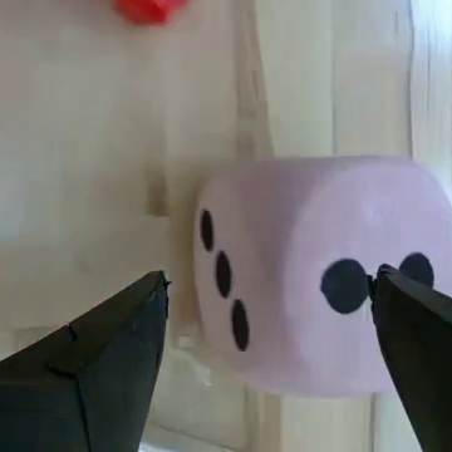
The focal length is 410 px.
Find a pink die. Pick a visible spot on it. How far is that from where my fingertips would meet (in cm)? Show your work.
Where the fingertips would meet: pixel (276, 292), depth: about 10.9 cm
Pink die: pixel (305, 220), depth: about 11.8 cm
Forward = object depth - fingertip depth = 11.8 - 10.9 = 0.9 cm
Right of the fingertips: about 0.9 cm
Down from the fingertips: about -1.9 cm
Total distance = sqrt(forward^2 + right^2 + down^2) = sqrt(0.9^2 + 0.9^2 + (-1.9)^2) = 2.3 cm
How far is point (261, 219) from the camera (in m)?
0.126
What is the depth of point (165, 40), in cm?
18.3
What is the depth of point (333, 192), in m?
0.121
